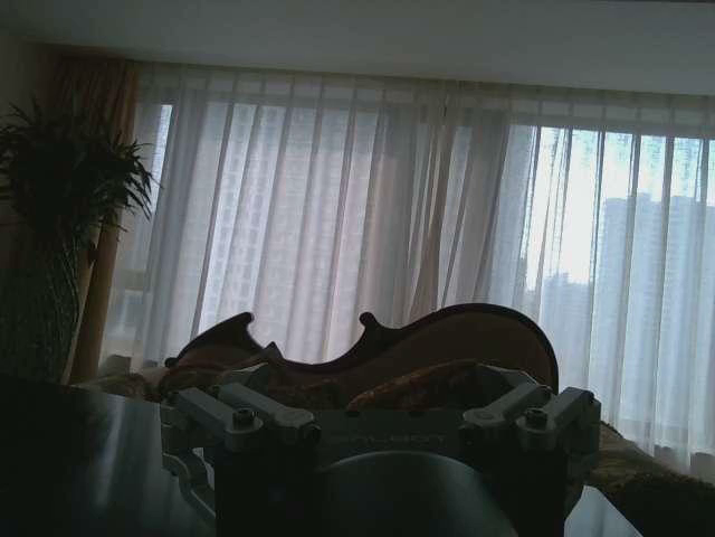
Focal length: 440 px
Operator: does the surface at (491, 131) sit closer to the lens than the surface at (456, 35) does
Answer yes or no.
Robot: No
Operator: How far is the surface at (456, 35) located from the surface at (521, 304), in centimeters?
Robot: About 140 centimeters apart.
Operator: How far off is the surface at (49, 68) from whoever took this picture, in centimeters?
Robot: Close to 272 centimeters.
